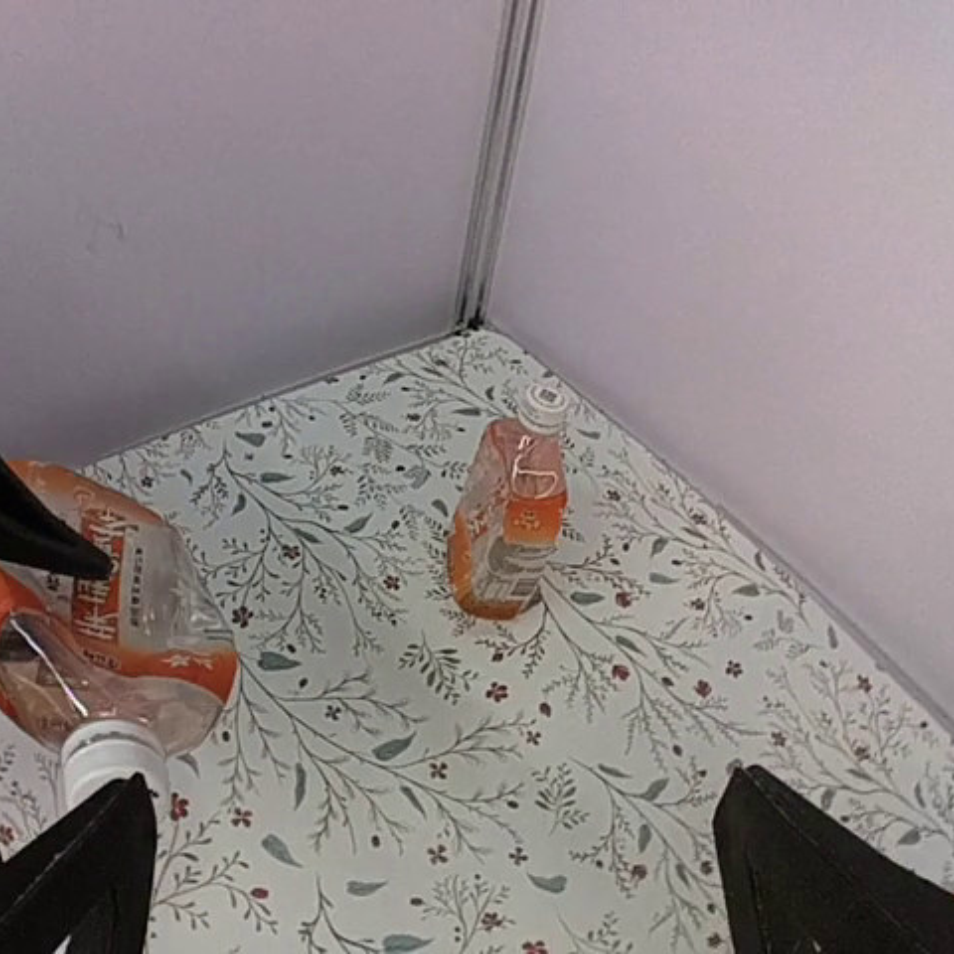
**Give the along-axis distance from the fingertip plane to the slim bottle seen at (509, 517). Report lengths in mm. Just the number.**
331

**Which way is the slim bottle seen at (509, 517) from the fingertips, left or right, and how far in mm?**
right: 56

**Could you tell me how far to the left or right the white cap seen at (108, 750) is from the fingers in mm?**
left: 87

**How much more forward travel do the fingers need to be level with the white cap seen at (108, 750) in mm? Just the number.**
50

